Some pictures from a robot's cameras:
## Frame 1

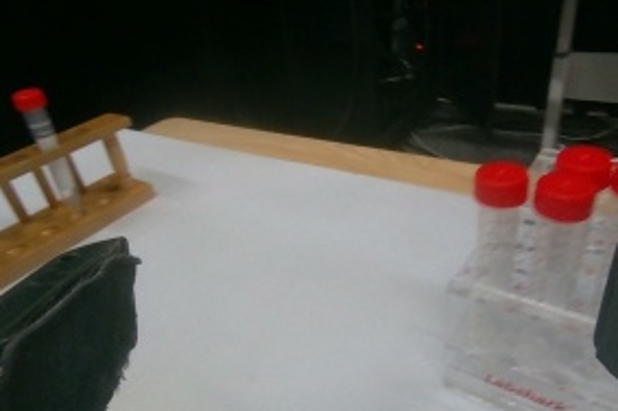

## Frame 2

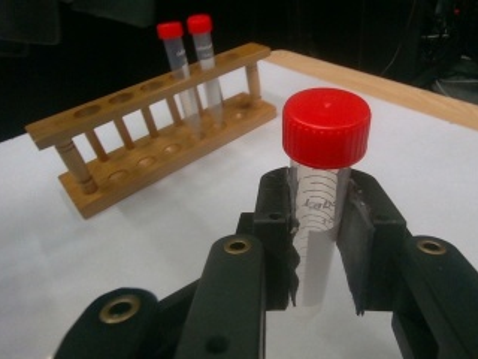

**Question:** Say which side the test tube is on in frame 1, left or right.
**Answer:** left

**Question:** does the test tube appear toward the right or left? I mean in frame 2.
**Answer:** right

